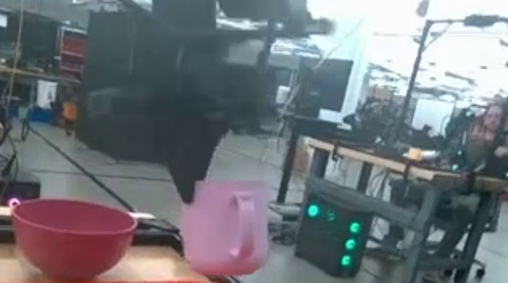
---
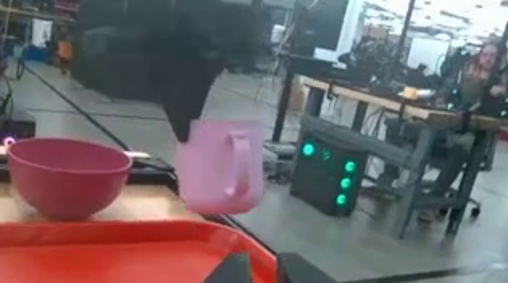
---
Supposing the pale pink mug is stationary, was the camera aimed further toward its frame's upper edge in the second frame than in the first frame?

no

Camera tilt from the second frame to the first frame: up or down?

up

